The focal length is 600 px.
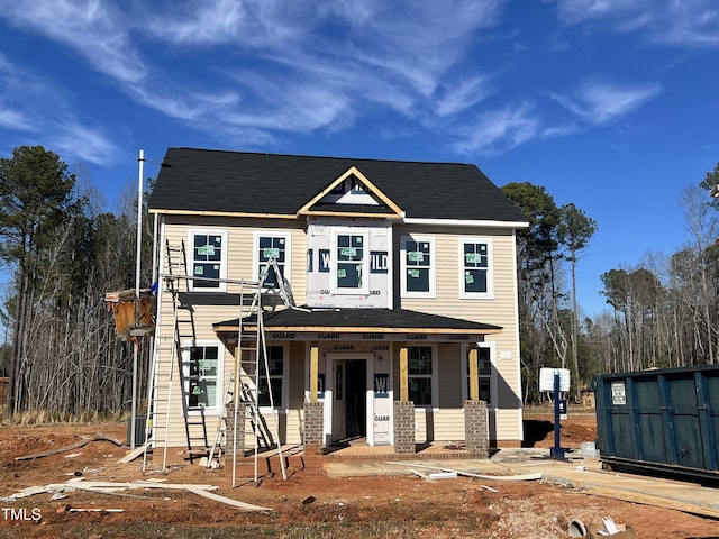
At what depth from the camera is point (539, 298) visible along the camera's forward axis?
46.2 metres

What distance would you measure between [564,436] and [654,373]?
10.4 meters

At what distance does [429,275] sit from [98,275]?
75.4ft

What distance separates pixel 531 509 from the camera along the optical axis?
8.69m

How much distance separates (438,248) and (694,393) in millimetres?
8672

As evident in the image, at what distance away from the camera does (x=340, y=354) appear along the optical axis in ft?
51.7

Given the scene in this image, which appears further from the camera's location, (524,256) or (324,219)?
(524,256)

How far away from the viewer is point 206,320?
15758 mm

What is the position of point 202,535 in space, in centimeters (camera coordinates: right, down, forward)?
(-195, 330, 748)

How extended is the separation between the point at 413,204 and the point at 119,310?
8.61 m

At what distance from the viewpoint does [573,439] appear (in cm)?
1947

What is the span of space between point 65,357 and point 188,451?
1515 centimetres

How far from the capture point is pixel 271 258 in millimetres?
15914

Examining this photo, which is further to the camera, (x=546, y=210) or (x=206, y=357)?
(x=546, y=210)

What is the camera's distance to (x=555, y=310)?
4547cm

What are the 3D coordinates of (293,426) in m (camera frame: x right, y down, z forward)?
(-1.71, 4.07, 15.62)

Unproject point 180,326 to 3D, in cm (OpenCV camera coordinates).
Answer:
(-464, 147, 1560)

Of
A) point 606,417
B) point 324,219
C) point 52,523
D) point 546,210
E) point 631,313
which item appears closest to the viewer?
point 52,523

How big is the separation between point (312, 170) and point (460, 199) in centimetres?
485

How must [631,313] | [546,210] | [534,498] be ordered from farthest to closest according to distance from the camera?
1. [631,313]
2. [546,210]
3. [534,498]

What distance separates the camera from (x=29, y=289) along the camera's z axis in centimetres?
3162

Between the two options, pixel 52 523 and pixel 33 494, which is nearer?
pixel 52 523

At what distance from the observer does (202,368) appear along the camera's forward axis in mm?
15539
